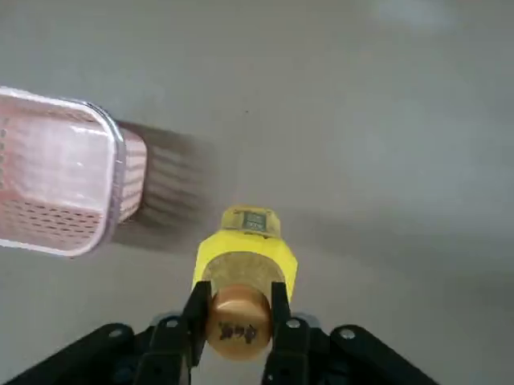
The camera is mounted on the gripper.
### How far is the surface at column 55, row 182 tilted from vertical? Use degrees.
89

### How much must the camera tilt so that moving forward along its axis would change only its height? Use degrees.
6

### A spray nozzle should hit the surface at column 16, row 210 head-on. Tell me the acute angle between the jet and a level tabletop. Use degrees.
5

